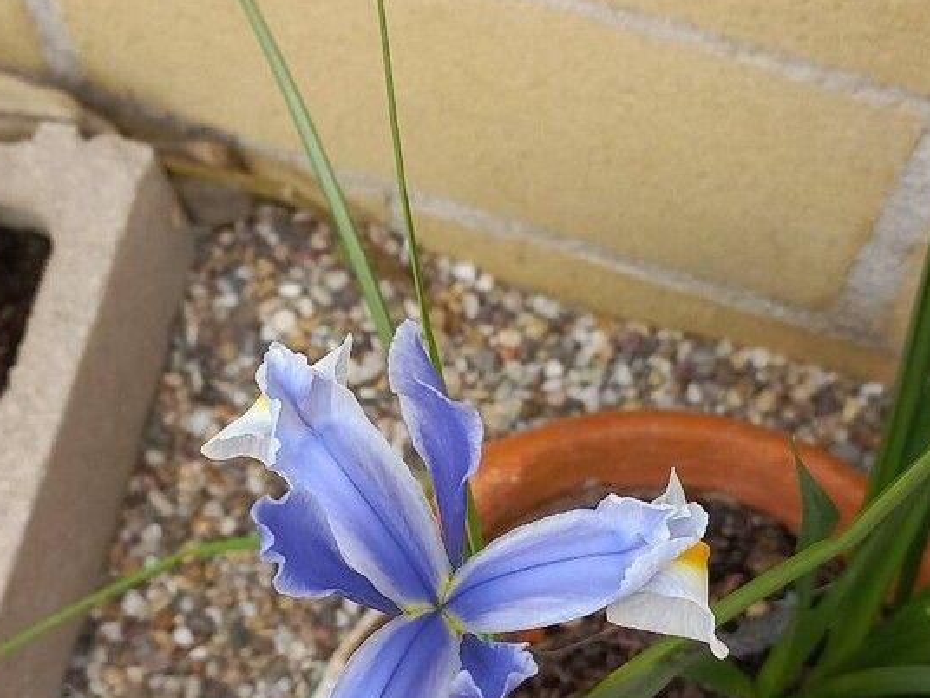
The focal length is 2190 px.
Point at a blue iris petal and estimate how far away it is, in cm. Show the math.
Position in the image: (354, 480)
Opposite edges: (271, 348), (434, 601)
Apparent size = sqrt((434 - 271)^2 + (601 - 348)^2) = 301 px
Real size: about 5.8 cm
Distance = focal length * real size / apparent size = 2190 * 5.8 / 301 = 42.2 cm
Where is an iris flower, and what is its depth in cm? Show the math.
Position in the image: (427, 572)
Opposite edges: (266, 358), (516, 686)
Apparent size = sqrt((516 - 266)^2 + (686 - 358)^2) = 412 px
Real size: about 7.9 cm
Distance = focal length * real size / apparent size = 2190 * 7.9 / 412 = 42.0 cm
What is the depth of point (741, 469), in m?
0.625
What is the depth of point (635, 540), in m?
0.411
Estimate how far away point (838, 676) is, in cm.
56.4
